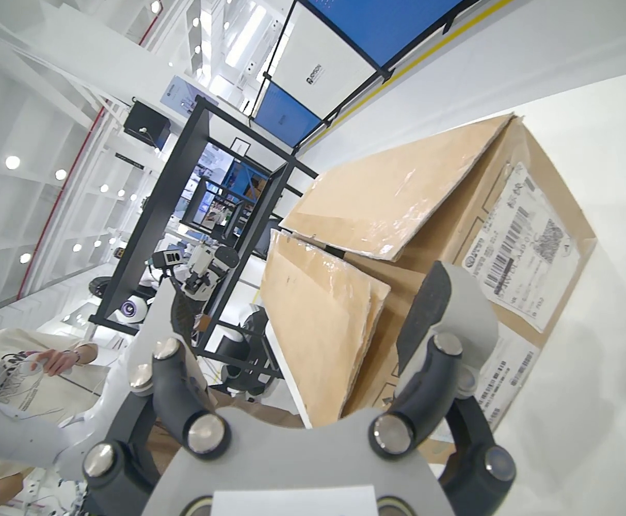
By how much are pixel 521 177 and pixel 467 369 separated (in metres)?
0.149

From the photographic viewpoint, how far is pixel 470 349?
7.7cm

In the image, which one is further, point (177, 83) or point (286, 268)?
point (177, 83)

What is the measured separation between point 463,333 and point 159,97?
13.231 feet

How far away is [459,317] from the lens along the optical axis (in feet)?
0.255

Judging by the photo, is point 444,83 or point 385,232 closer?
point 385,232

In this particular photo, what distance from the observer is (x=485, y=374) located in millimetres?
190

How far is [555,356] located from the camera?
201mm

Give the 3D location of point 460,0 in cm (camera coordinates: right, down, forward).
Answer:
(109.7, -190.8, 161.4)

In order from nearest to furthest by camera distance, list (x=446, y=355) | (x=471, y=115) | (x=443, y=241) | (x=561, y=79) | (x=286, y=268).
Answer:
(x=446, y=355), (x=443, y=241), (x=286, y=268), (x=561, y=79), (x=471, y=115)

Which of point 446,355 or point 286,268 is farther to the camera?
point 286,268

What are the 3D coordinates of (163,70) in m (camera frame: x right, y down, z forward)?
(-1.871, -2.317, 2.849)

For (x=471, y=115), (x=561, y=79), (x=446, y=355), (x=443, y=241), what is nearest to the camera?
(x=446, y=355)

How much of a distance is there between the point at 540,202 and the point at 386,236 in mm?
117

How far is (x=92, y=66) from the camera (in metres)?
2.663

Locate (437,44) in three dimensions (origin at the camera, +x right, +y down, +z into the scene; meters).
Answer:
(1.059, -1.819, 1.947)

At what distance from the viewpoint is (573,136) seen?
0.248m

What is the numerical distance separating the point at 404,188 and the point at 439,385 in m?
0.157

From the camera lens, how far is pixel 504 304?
0.586 feet

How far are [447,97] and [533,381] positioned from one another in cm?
189.9

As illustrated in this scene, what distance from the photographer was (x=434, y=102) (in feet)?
5.372

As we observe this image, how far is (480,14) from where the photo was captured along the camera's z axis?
5.176ft

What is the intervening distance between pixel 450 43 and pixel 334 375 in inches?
102.54
